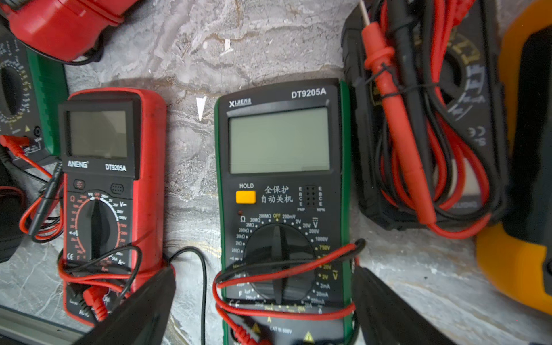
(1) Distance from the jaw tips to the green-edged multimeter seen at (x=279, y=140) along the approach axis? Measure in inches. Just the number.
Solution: 2.1
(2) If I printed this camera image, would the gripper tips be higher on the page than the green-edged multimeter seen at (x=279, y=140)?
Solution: Nope
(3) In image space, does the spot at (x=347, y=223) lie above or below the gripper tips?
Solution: Above
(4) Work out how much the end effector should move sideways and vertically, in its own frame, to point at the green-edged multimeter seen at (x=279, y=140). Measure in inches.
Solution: right: 0.3 / up: 1.9
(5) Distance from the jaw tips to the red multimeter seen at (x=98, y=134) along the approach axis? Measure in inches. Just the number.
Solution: 3.4
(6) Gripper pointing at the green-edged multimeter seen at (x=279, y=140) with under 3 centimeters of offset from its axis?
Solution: Nope
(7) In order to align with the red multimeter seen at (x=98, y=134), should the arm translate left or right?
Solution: left
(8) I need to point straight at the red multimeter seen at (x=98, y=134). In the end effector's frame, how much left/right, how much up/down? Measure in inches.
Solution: left: 5.3 / up: 1.7
